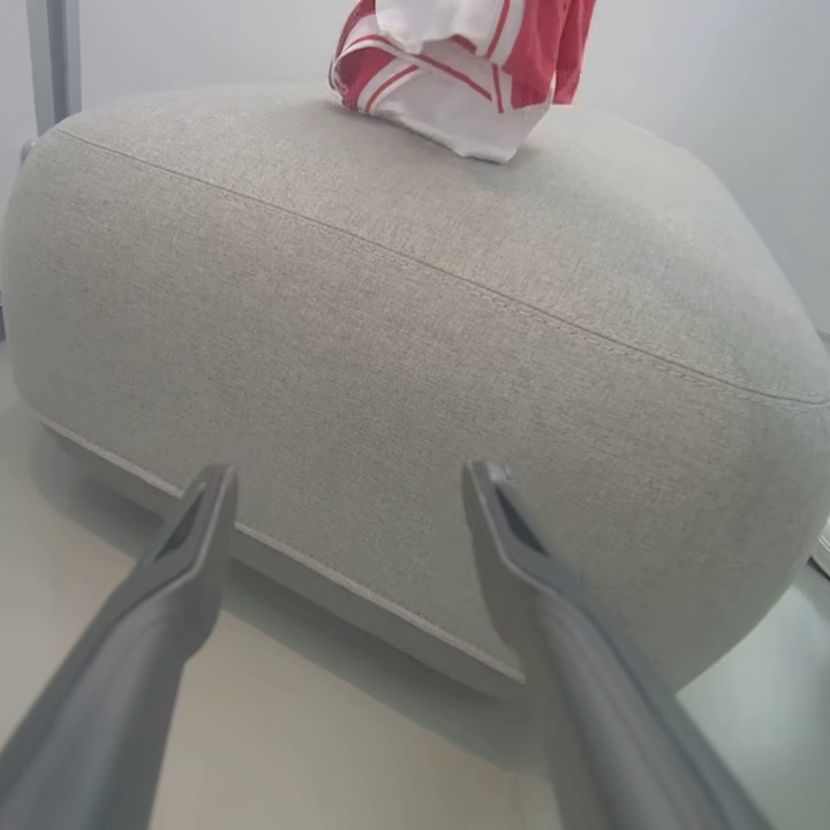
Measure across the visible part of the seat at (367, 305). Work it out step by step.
Actual size ≈ 51.4 cm
Edge pixels: (47, 131), (812, 547)
Size in pixels = sqrt((812 - 47)^2 + (547 - 131)^2) = 871 px
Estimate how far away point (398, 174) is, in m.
0.325
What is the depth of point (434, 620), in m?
0.362
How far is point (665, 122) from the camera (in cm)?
112.7
